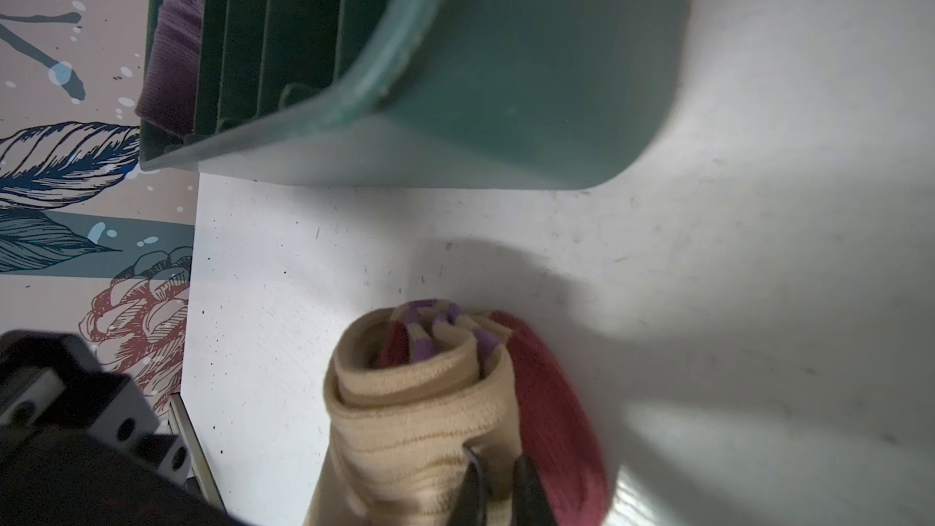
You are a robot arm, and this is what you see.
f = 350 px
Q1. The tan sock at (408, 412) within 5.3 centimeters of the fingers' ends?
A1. Yes

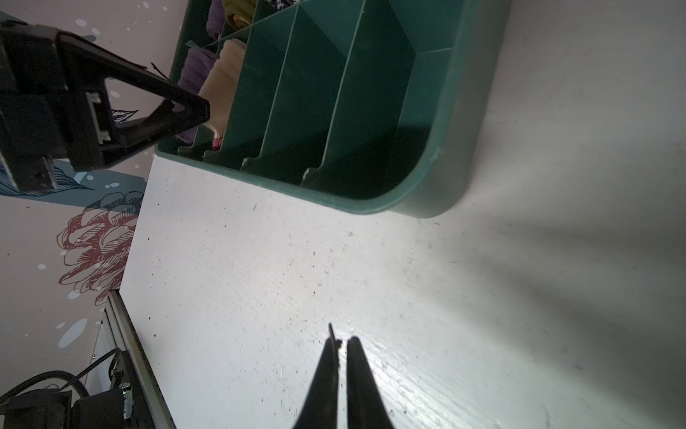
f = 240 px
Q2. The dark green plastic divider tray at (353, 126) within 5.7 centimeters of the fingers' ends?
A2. No

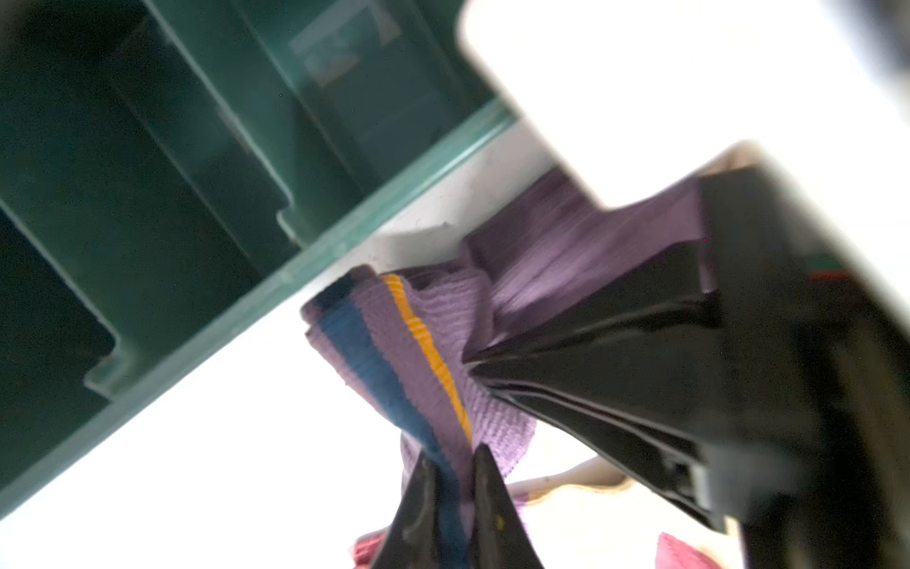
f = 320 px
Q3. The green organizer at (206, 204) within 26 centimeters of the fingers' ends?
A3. Yes

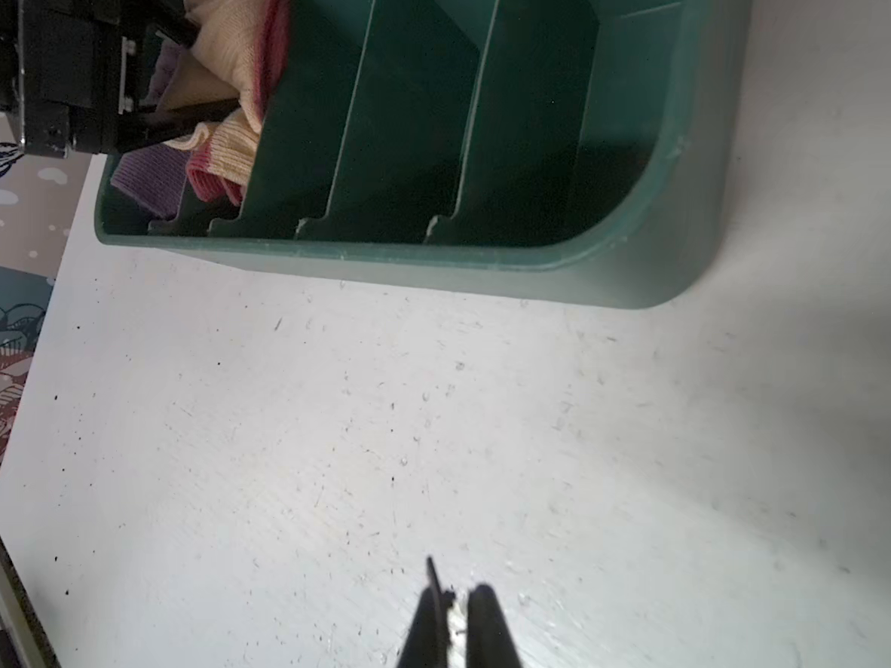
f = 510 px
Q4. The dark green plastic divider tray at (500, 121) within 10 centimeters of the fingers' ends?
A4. No

